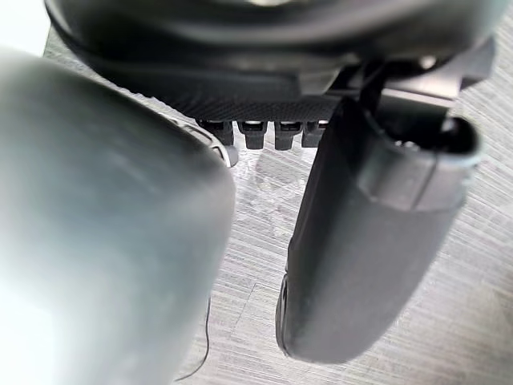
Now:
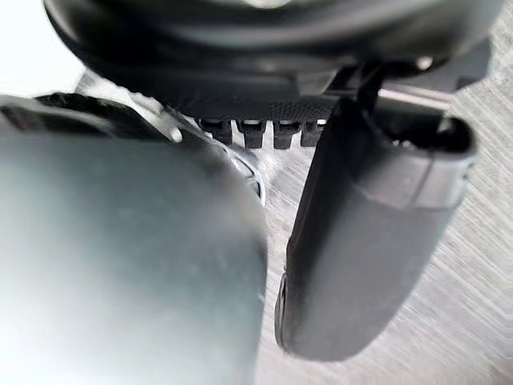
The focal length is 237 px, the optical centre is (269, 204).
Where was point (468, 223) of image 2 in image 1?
hidden
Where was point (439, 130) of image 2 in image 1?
on the gripper
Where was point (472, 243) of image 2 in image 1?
hidden
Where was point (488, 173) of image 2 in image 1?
hidden
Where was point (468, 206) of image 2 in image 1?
hidden
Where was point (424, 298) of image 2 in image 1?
hidden
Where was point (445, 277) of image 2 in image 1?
hidden
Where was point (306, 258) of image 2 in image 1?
on the gripper
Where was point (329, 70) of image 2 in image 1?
on the gripper
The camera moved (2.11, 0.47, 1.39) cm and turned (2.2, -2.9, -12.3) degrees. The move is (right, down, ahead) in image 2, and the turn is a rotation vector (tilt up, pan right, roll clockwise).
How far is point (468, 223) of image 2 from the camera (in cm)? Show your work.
Same point in image 1: hidden, so can't triangulate
Depth by eye ≈ 59.6 cm
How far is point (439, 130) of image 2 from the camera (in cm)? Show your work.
Same point in image 1: it moves with the camera, so can't triangulate
Depth by eye ≈ 4.6 cm
